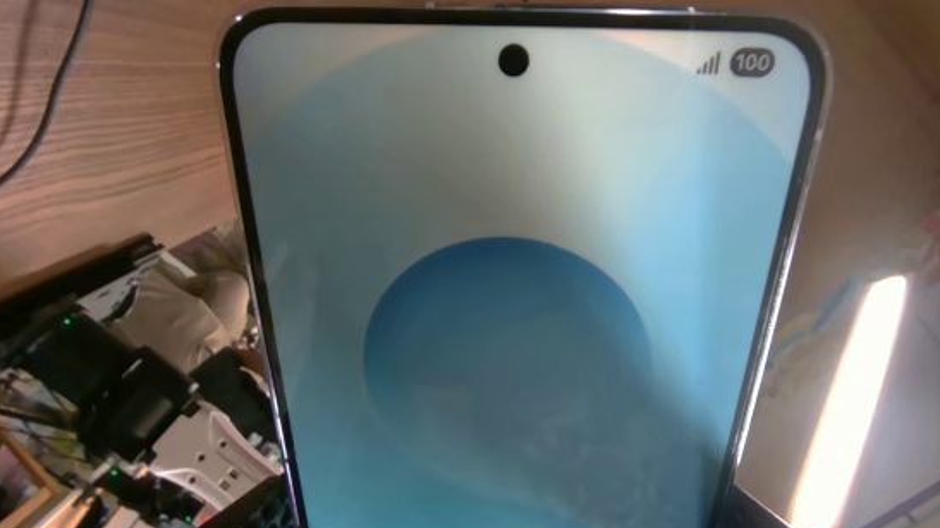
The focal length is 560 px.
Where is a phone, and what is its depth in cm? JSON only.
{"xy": [519, 169], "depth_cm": 7.1}
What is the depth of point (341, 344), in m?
0.08
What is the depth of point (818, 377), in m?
2.15
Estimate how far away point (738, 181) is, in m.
0.07
